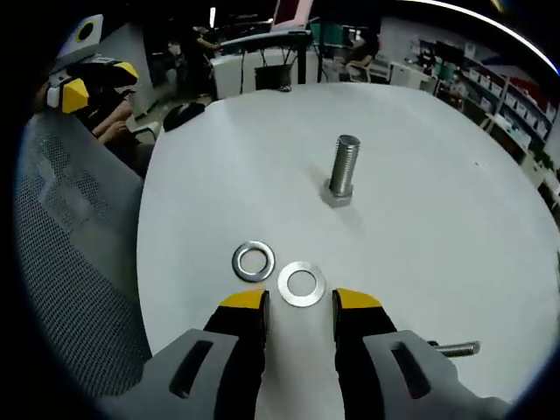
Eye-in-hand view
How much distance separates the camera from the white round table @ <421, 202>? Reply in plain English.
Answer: It's 18.1 centimetres away.
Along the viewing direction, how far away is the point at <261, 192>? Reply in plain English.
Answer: About 19.4 centimetres.
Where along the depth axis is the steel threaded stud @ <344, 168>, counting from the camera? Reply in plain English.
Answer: About 15.0 centimetres.
